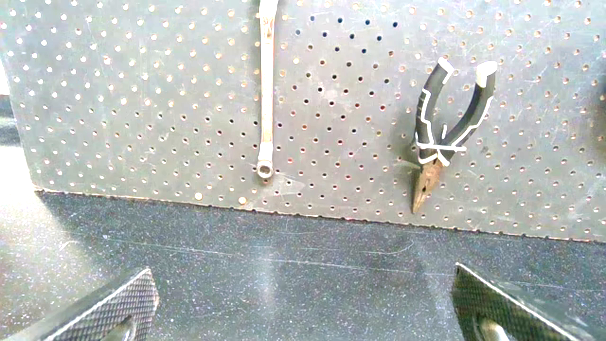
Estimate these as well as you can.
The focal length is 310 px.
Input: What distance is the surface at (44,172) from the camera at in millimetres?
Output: 366
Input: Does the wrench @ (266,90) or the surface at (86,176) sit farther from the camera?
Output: surface at (86,176)
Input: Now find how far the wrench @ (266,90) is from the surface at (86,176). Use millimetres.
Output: 244
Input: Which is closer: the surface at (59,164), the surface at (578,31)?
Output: surface at (578,31)
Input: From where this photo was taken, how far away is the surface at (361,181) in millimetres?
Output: 341
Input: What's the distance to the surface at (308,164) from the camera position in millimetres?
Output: 338
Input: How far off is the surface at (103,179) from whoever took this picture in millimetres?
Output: 363
